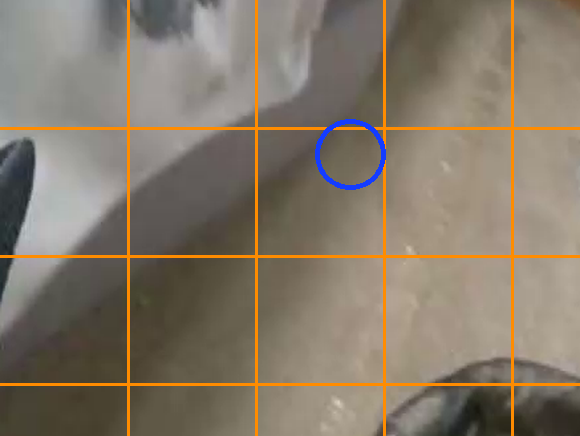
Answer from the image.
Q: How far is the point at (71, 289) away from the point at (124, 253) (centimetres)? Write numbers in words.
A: Five centimetres
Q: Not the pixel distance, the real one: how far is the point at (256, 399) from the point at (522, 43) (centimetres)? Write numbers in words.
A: Eighty-one centimetres
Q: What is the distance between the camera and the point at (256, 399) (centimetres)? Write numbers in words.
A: Fifty-eight centimetres
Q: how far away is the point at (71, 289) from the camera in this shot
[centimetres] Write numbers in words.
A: Fifty centimetres
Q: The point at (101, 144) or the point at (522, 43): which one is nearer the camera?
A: The point at (101, 144)
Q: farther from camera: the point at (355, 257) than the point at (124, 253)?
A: Yes
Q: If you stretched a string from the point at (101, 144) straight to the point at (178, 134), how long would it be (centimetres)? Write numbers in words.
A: Eight centimetres
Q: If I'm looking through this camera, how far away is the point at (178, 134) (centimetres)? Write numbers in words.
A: Twenty-eight centimetres
